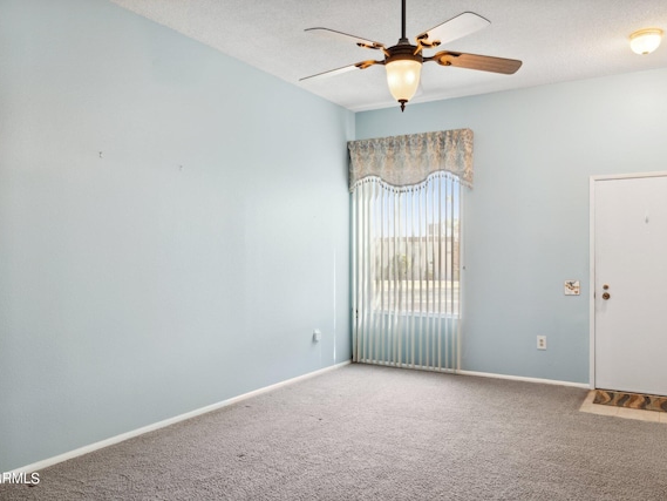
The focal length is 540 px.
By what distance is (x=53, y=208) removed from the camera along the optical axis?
297cm

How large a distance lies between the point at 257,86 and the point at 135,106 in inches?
50.4

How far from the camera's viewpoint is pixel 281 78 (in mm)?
4720

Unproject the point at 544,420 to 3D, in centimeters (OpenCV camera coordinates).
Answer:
(146, 118, 376)

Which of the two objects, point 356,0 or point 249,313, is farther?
point 249,313

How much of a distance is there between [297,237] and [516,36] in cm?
242

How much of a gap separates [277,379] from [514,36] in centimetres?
326

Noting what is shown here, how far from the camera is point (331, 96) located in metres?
5.29

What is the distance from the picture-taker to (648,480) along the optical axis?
2763 mm

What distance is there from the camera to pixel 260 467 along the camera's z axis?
9.62 feet

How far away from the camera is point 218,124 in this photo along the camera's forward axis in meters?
4.09

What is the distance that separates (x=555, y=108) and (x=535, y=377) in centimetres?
242

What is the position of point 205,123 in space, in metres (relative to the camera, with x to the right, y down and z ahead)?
(-0.94, -0.93, 3.97)

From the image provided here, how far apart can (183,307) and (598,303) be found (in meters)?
3.43

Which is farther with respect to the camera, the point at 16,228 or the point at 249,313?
the point at 249,313

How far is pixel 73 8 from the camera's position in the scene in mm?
3078

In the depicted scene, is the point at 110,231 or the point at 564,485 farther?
the point at 110,231

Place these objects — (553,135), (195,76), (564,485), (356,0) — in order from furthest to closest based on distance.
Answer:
(553,135) → (195,76) → (356,0) → (564,485)

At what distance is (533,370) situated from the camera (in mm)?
4905

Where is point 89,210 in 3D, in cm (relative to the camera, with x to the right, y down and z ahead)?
(-143, -23, 316)

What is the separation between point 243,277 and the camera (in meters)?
4.29

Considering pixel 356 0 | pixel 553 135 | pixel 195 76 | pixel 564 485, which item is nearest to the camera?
pixel 564 485

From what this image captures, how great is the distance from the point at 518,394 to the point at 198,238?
2.84 meters
